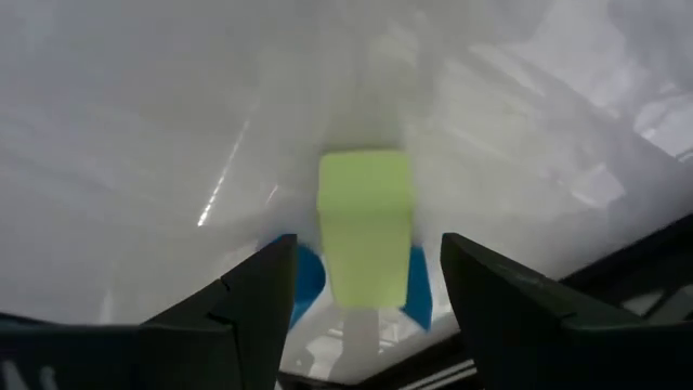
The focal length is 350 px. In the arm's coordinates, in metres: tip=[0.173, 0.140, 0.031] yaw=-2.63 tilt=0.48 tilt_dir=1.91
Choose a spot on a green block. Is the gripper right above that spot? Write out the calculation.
Green block: at (365, 244)
Where the gripper would land: (379, 238)
Offset right in the picture ≈ -0.004 m
Offset up in the picture ≈ -0.003 m
Picture right, in the arm's axes = (cos(yaw), sin(yaw)) = (cos(-2.63), sin(-2.63)) = (-0.872, -0.490)
Picture up, in the arm's axes = (-sin(yaw), cos(yaw)) = (0.490, -0.872)
Move = offset right × picture right + offset up × picture up = -0.004 × (-0.872, -0.490) + (-0.003) × (0.490, -0.872) = (0.002, 0.005) m
New position = tip + move = (0.173, 0.140) + (0.002, 0.005) = (0.175, 0.145) m
Distance to move = √(0.002² + 0.005²) = 0.005 m
Lined up (within 0.02 m)? 0.005 < 0.02, so yes
